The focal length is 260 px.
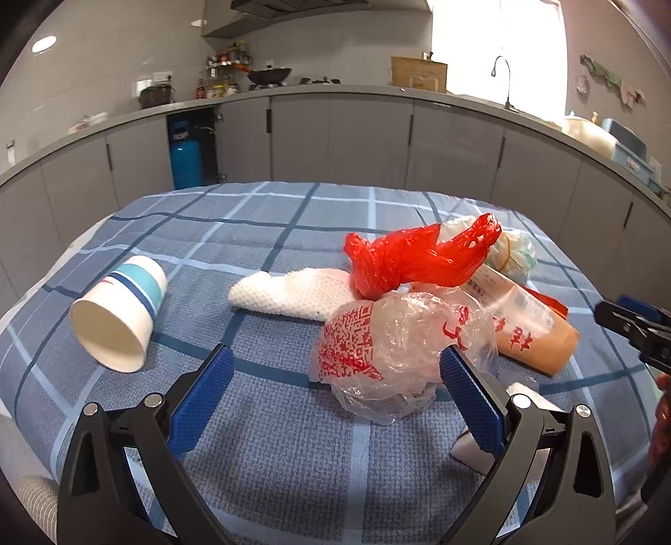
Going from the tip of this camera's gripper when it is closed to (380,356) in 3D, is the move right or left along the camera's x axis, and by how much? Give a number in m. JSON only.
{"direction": "right", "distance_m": 0.022}

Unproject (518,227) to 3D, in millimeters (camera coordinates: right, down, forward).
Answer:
(346, -91, 394)

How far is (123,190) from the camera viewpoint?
98.0 cm

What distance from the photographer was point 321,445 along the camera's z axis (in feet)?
0.407

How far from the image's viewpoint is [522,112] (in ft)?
3.491

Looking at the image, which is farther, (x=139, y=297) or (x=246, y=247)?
(x=246, y=247)

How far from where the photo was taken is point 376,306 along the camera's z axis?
129 mm

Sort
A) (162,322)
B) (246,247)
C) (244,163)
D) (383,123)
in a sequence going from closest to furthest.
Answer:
(162,322)
(246,247)
(383,123)
(244,163)

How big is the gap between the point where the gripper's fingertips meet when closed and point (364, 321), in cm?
1.9

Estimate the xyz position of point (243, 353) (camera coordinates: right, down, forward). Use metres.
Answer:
(-0.067, 0.057, 0.174)

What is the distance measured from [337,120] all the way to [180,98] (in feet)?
4.687

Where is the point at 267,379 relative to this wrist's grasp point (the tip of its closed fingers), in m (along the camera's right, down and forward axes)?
(-0.045, 0.035, 0.029)

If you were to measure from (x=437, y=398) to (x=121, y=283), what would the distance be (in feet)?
0.783

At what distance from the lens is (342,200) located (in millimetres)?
409

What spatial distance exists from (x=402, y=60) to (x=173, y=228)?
1.603 metres

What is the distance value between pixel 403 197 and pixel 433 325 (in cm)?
35.4

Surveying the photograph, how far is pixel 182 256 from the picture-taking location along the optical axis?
0.892 ft

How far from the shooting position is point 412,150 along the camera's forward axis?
3.546 feet

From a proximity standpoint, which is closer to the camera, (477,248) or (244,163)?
(477,248)

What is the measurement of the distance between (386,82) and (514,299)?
1765 mm

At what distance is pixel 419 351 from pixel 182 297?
213 millimetres

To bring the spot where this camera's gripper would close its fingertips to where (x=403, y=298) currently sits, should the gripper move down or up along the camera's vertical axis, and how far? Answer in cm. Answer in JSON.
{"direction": "up", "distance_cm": 2.3}

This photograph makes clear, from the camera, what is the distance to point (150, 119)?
953 millimetres

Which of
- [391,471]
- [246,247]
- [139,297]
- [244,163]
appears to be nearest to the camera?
[391,471]

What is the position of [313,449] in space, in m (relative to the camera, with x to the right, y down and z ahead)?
(-0.013, 0.098, 0.122)

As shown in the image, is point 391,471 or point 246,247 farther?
point 246,247

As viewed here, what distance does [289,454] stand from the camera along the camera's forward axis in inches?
4.65
